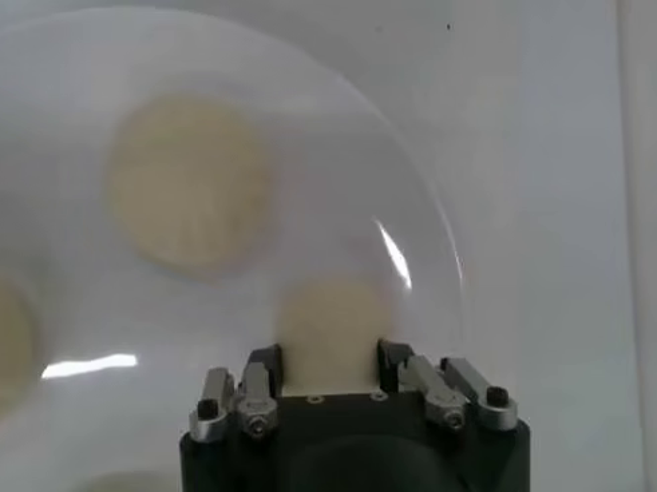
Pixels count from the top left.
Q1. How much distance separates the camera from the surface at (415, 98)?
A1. The surface at (415, 98) sits about 28.2 cm away.

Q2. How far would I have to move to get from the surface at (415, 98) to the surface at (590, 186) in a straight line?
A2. Around 15.3 cm.

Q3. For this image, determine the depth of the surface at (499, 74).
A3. The depth is 30.7 cm.

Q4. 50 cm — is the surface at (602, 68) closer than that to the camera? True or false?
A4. True

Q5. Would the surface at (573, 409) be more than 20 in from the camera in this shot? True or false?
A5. False

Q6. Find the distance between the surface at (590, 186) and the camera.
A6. 32.9 cm or so.

